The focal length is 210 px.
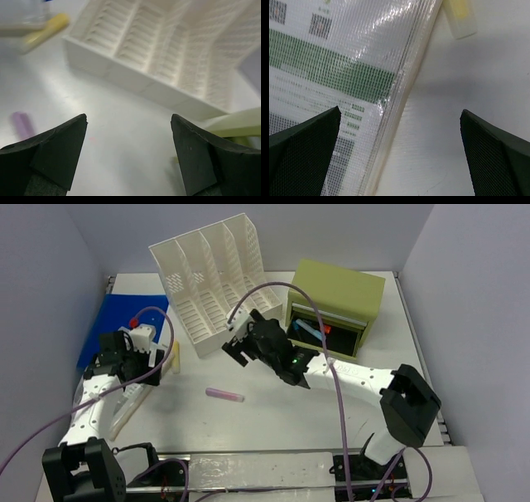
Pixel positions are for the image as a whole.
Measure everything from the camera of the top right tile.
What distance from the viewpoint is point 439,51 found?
211mm

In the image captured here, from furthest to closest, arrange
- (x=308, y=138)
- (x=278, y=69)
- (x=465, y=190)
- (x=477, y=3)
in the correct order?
(x=465, y=190)
(x=278, y=69)
(x=477, y=3)
(x=308, y=138)

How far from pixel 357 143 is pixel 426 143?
0.077 m

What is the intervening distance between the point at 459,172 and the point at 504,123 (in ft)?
0.250

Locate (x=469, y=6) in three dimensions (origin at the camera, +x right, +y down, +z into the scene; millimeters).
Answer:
(65, -85, 192)

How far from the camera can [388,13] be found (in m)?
0.191

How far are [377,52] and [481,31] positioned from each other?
105mm

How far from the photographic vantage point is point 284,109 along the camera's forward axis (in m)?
0.236

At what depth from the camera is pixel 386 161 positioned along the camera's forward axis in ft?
0.825

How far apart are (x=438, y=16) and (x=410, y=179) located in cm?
18.6

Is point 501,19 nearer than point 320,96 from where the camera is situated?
Yes

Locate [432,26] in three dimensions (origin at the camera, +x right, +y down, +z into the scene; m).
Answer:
(0.031, -0.067, 0.194)

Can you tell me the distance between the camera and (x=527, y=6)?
0.624ft

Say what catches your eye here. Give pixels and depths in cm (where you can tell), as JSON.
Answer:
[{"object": "clear pouch", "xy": [315, 36]}, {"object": "highlighter", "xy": [462, 10], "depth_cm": 18.9}]

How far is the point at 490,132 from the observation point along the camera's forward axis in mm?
98

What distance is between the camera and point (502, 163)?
82 mm

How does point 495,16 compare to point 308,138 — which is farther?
point 495,16

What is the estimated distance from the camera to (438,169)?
248mm
